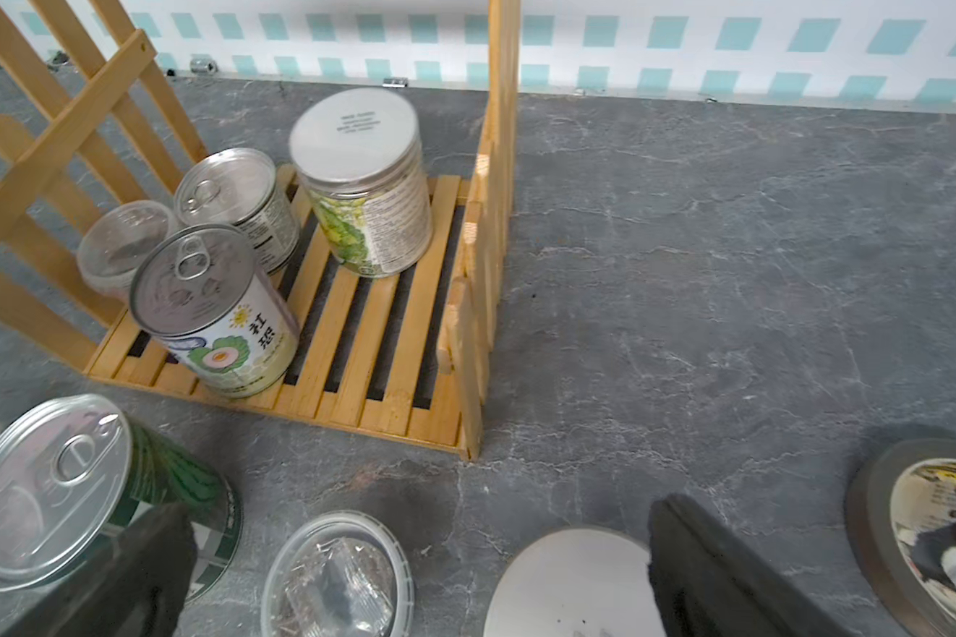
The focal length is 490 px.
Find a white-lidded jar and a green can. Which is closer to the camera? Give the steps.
White-lidded jar: pixel (353, 140), depth ≈ 31.2 cm
Green can: pixel (79, 468), depth ≈ 21.5 cm
Depths: 21.5 < 31.2
Closer: green can
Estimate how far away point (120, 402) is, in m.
0.366
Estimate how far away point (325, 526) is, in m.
0.242
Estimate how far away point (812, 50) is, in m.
0.451
